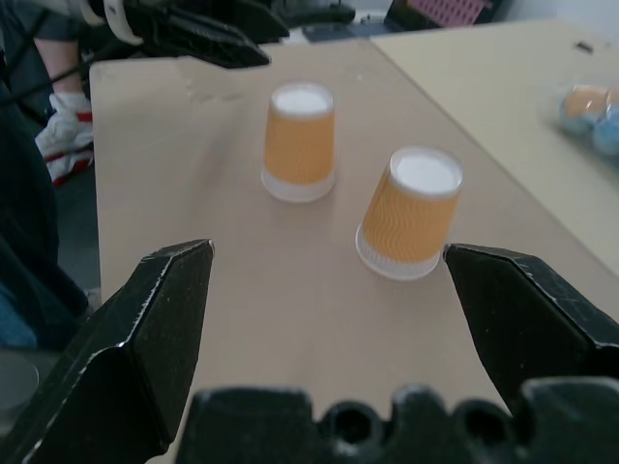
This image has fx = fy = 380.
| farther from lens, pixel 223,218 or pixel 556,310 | pixel 223,218 |
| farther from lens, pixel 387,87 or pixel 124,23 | pixel 387,87 |
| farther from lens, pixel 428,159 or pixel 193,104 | pixel 193,104 |
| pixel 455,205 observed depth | 27.6 cm |
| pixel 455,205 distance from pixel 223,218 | 18.5 cm |
